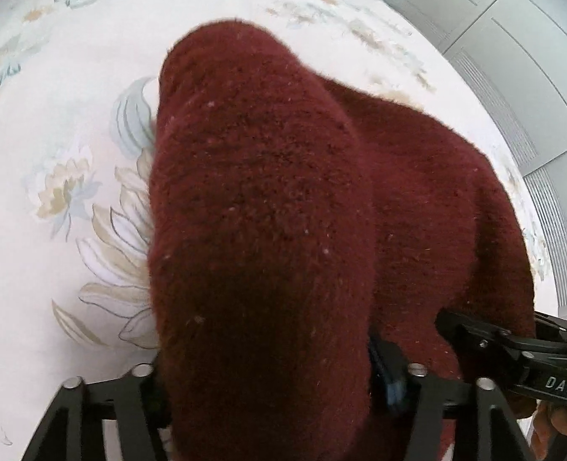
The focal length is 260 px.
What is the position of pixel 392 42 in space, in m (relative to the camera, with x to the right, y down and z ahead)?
(0.206, -0.359, 0.363)

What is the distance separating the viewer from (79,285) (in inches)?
3.82

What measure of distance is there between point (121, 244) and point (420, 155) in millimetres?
188

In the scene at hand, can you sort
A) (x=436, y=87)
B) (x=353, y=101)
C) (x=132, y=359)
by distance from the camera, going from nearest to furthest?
(x=132, y=359), (x=353, y=101), (x=436, y=87)

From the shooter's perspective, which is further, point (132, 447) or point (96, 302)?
point (96, 302)

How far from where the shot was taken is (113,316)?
0.099 meters

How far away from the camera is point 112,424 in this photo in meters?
0.077

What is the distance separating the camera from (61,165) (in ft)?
0.363

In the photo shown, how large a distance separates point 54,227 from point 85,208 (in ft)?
0.073

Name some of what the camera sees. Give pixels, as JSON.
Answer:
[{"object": "floral bedsheet", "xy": [23, 261]}, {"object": "dark red fuzzy knitted garment", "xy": [423, 185]}]

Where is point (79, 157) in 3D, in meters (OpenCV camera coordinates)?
(-0.122, -0.047, 0.116)

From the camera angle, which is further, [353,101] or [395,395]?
[353,101]

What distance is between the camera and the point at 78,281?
0.320ft

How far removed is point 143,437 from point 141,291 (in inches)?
3.13

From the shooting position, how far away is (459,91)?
16.40 inches

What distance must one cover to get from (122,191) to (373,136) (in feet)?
0.516

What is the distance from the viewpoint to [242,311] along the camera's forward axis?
0.190 ft

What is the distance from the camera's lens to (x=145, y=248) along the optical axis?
0.380 feet
